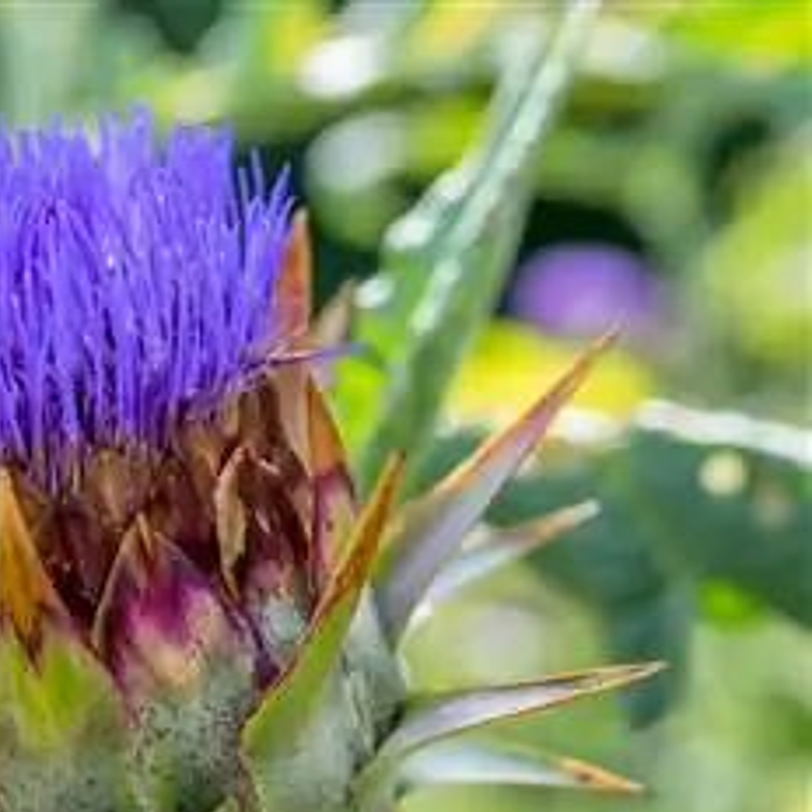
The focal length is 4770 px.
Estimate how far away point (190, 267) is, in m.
0.498
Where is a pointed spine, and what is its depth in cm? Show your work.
Position in the image: (467, 502)
Edges: (379, 610), (607, 334)
Apparent span = sqrt((607 - 379)^2 + (610 - 334)^2) = 358 px
Physical span: about 3.9 cm
Distance = focal length * physical span / apparent span = 4770 * 3.9 / 358 = 52.0 cm
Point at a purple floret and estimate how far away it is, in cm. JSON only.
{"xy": [33, 292], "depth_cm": 49.8}
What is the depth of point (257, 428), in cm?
50.3
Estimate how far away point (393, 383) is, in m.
0.529
